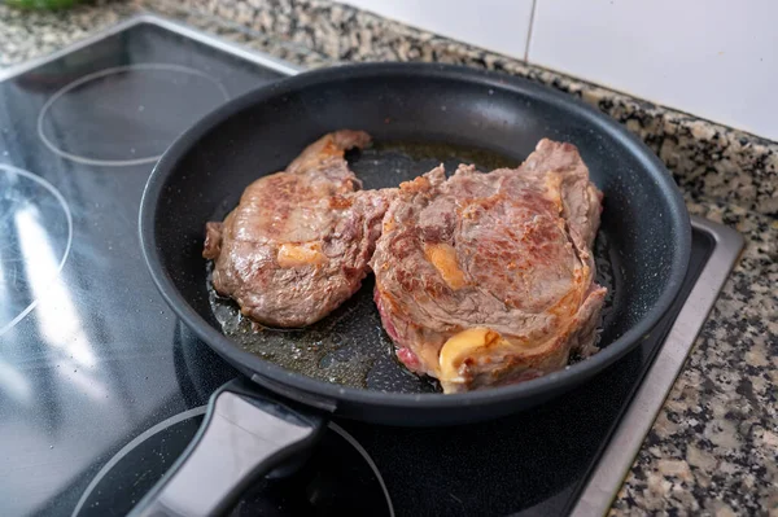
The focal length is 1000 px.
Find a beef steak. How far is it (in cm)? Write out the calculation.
Location: (490, 270)
Opposite edges: (407, 366), (584, 163)
Size in the image = √((584 - 407)² + (366 - 163)²) = 269 px
Real size ≈ 13.9 cm
Depth = focal length × real size / size in the image = 1000 × 13.9 / 269 = 51.7 cm
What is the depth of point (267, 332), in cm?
53.4
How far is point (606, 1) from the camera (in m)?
0.581
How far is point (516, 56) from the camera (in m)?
0.639
